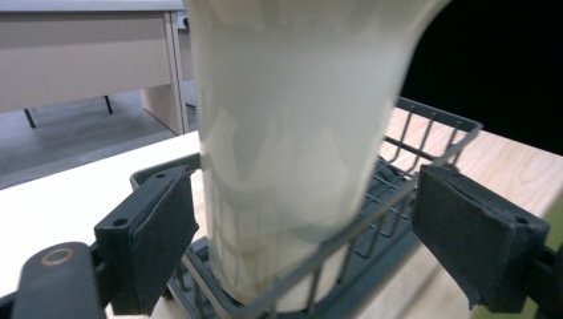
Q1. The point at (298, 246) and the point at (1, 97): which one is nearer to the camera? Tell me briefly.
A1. The point at (298, 246) is closer.

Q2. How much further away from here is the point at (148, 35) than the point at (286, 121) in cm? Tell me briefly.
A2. About 127.1 cm further away.

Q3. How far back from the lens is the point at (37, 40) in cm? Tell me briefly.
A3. It's 110.8 cm away.

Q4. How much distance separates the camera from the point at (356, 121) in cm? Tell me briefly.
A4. Roughly 10.0 cm from the viewpoint.

